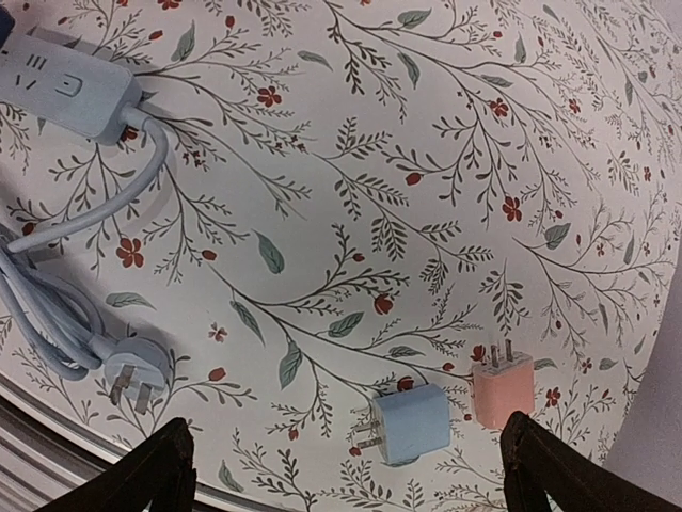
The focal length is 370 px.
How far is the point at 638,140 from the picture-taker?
27.6 centimetres

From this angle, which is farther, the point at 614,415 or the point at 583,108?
the point at 614,415

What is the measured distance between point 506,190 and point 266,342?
0.190 meters

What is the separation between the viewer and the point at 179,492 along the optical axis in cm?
8.0

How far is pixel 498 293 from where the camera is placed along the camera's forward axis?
0.778ft

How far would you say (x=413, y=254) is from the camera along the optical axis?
222 mm

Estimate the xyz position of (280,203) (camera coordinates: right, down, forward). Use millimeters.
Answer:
(-35, -30, 205)

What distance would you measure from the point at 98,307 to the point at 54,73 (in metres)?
0.142

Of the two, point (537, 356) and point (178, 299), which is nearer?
point (178, 299)

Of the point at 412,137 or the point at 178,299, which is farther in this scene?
the point at 412,137

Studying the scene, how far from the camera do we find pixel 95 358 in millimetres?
161

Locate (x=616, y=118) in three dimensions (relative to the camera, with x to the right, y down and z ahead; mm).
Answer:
(268, -133, 267)

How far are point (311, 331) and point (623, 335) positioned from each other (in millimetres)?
300

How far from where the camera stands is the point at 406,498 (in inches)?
8.98

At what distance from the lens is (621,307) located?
0.271 metres

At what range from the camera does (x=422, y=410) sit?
0.656ft

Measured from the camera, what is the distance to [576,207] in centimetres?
25.3

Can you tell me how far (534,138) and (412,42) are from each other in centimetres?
11.7

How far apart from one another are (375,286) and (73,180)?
7.80 inches

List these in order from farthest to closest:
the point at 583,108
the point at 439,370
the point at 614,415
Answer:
the point at 614,415
the point at 583,108
the point at 439,370

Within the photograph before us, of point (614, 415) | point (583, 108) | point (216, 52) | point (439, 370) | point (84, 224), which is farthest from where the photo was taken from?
point (614, 415)

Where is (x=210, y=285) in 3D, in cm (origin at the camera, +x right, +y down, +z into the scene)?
(-7.4, 1.7, 19.7)

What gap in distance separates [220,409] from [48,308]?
0.116 meters
